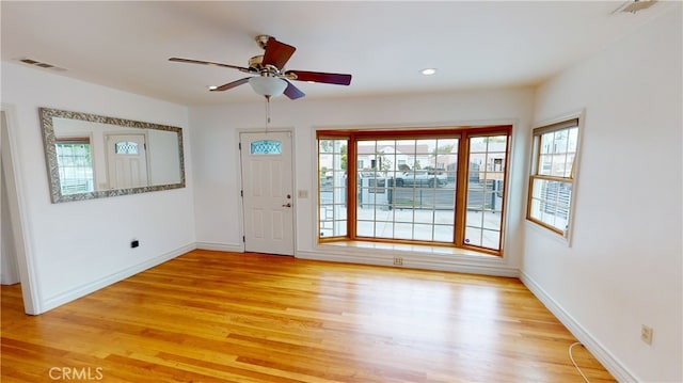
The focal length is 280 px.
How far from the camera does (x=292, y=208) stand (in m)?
4.38

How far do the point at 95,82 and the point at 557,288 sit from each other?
536cm

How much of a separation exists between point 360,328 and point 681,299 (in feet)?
6.80

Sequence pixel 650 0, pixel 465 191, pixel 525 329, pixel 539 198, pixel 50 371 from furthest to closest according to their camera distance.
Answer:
1. pixel 465 191
2. pixel 539 198
3. pixel 525 329
4. pixel 50 371
5. pixel 650 0

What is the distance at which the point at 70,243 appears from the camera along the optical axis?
3033 millimetres

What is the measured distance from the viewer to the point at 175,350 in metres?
2.26

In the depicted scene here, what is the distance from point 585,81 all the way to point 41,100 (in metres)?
5.01

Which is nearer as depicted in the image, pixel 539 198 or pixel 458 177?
pixel 539 198

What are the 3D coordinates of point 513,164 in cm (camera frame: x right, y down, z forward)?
(213, -33, 349)

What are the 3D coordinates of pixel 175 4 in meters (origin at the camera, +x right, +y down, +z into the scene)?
(-0.94, -1.06, 1.60)

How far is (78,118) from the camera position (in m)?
3.05

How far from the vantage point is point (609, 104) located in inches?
84.0

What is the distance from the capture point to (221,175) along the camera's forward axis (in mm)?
4586

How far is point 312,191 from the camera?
4.25 m

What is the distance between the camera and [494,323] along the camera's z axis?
2.61 meters

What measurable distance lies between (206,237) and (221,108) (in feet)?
7.05

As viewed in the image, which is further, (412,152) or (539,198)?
(412,152)

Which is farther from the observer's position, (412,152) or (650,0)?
(412,152)

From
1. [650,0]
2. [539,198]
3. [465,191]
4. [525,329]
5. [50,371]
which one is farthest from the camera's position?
[465,191]

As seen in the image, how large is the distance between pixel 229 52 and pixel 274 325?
94.6 inches

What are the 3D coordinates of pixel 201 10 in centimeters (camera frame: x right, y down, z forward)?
(-82, -106, 166)

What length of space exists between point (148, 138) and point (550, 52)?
4.64m

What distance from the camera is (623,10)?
164 centimetres
